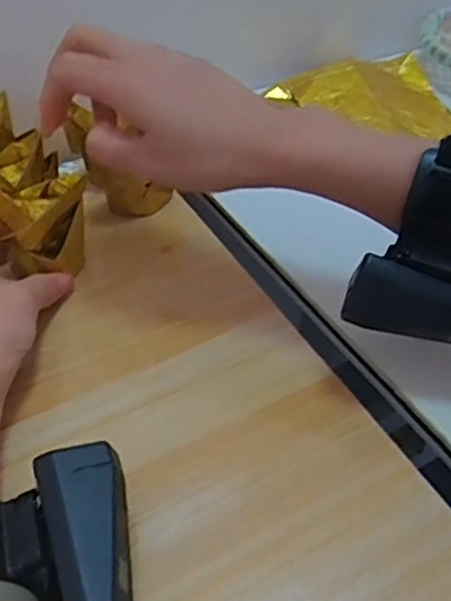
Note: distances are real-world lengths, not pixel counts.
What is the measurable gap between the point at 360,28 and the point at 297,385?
0.454 meters

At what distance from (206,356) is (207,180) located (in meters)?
0.095

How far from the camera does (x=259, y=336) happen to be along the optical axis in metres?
0.362

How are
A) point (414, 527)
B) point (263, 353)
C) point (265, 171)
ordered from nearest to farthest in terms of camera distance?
point (414, 527) < point (265, 171) < point (263, 353)

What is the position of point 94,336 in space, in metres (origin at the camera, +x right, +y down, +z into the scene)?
(-0.072, 0.020, 0.365)

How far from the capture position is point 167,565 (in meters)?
0.273

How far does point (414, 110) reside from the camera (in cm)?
51.3

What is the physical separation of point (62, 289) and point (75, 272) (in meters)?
0.021

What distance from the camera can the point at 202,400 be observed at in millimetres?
332

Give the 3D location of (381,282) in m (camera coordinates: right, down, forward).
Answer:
(0.074, -0.009, 0.304)

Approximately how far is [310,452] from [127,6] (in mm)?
596

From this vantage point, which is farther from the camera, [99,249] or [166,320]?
[99,249]

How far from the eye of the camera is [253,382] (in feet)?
1.115

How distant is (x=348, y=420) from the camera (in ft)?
1.056

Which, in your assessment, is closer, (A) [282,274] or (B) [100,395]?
(B) [100,395]

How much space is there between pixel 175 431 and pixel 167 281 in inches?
4.21

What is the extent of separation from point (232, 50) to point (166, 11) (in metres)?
0.080

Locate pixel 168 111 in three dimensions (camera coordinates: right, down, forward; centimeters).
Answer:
(-2.6, -8.8, 30.7)

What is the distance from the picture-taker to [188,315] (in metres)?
0.373

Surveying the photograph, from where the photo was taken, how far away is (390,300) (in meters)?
0.305

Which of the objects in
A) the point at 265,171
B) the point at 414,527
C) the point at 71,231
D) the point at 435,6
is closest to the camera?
the point at 414,527

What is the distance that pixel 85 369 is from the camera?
1.142 ft

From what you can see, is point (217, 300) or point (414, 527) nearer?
point (414, 527)
